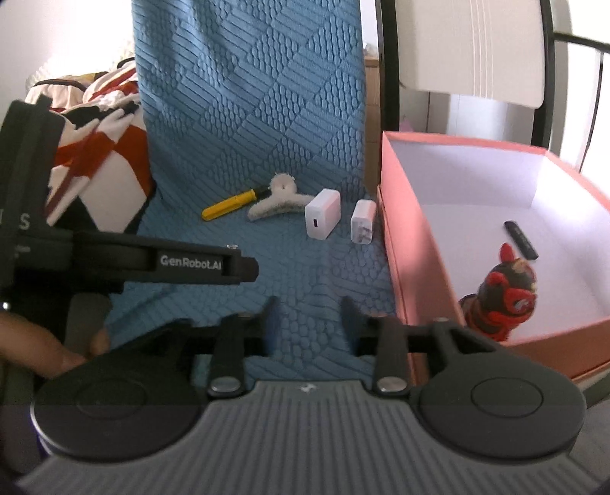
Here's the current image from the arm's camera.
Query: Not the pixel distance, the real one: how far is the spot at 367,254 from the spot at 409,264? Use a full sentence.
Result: The real-world distance between the spot at 367,254 and the spot at 409,264 is approximately 0.12m.
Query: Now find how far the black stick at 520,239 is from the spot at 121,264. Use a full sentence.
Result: The distance from the spot at 121,264 to the black stick at 520,239 is 0.45m.
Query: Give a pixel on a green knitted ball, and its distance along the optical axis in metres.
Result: I don't see any green knitted ball in this image.
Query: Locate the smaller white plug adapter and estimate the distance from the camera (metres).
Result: 363,221, 0.35m
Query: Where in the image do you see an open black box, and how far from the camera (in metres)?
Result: I don't see the open black box anywhere in the frame.
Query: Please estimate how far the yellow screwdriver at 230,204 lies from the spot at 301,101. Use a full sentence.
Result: In the real scene, the yellow screwdriver at 230,204 and the spot at 301,101 are separated by 0.20m, point to point.
